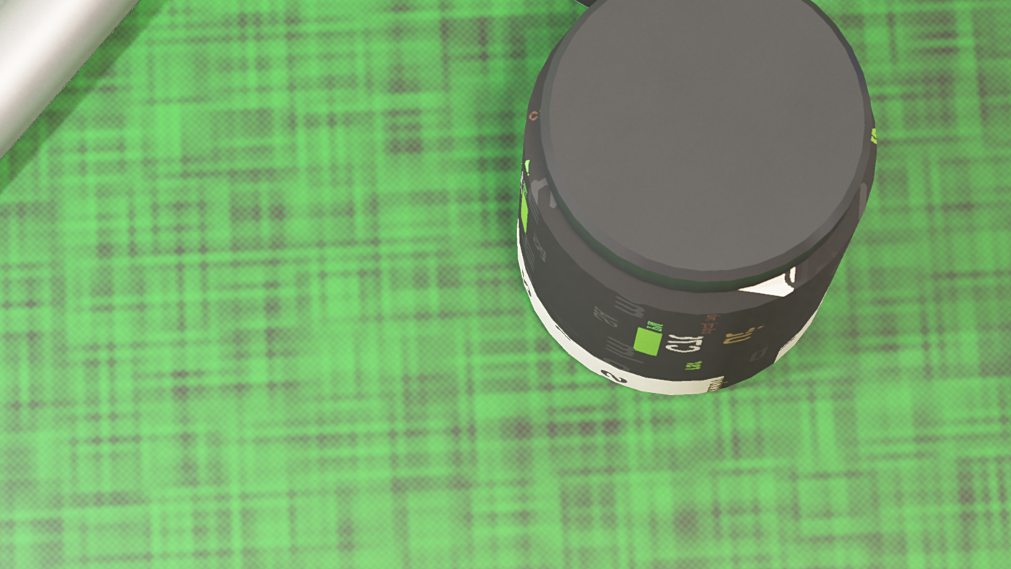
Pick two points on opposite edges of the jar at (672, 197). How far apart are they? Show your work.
Actual span ≈ 8.2 cm
Opposite edges: (519, 197), (868, 197)
Span in the image = 868 - 519 = 349 px
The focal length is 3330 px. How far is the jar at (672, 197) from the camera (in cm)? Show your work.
Distance = focal length * actual span / span in the image = 3330 * 8.2 / 349 = 78.2 cm
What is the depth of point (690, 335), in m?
0.775
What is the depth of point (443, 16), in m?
0.870
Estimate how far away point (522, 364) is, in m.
0.848
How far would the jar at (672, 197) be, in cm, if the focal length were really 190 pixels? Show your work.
Distance = focal length * actual span / span in the image = 190 * 8.2 / 349 = 4.5 cm
